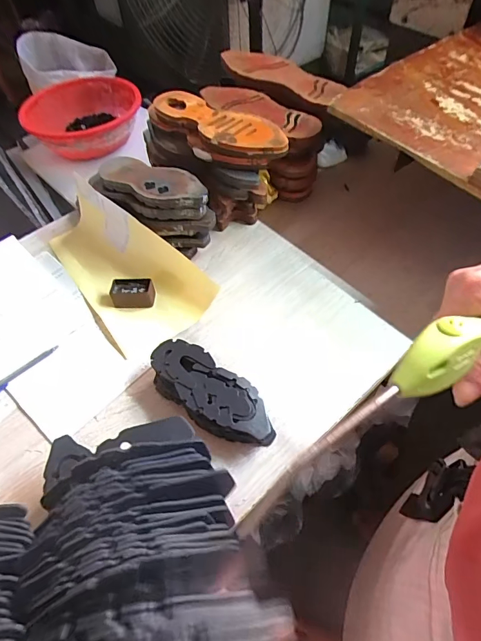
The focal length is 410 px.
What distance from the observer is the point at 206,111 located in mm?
763

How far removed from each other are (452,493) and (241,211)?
59.4 cm

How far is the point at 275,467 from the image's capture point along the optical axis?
21.41 inches

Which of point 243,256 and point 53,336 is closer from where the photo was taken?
point 53,336

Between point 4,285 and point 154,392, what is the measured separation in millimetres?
368

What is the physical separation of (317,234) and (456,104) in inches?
11.55

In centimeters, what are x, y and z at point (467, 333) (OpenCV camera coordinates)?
(13.3, 0.8, 24.2)

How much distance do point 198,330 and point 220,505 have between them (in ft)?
1.47

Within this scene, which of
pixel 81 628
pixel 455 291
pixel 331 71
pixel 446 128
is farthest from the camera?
pixel 331 71

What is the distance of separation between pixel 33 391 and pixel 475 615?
1.940 feet

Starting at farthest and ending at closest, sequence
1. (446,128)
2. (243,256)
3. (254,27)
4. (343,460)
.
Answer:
(254,27) > (343,460) > (243,256) > (446,128)

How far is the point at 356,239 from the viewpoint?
2.551 ft

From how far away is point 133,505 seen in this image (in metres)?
0.23

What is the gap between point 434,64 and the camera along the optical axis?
2.315 ft

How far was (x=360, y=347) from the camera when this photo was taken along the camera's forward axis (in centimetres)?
65.3

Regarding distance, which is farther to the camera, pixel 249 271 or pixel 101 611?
pixel 249 271

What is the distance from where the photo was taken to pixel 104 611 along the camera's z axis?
0.621ft

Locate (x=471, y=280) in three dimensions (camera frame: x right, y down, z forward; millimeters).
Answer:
(152, -27, 272)

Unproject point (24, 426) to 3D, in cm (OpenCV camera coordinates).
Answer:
(-31.0, 15.2, 59.5)

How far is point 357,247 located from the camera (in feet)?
2.52

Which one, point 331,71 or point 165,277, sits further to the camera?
point 331,71

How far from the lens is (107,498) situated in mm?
231

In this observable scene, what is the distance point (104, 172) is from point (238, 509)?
571 mm
